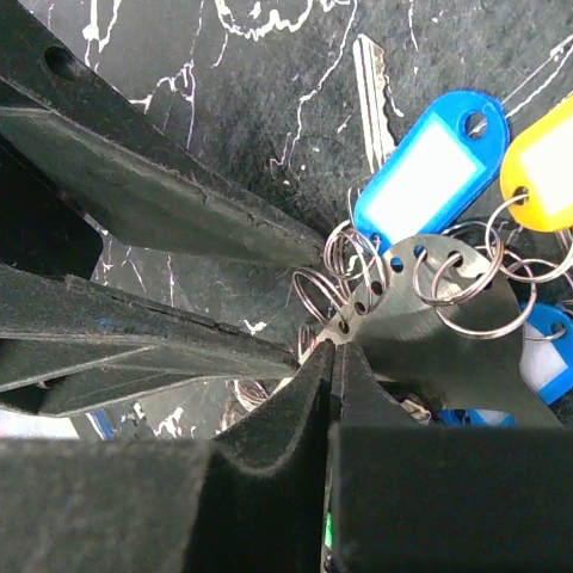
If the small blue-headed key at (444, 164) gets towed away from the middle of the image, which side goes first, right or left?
right
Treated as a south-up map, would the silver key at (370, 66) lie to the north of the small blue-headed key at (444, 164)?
no
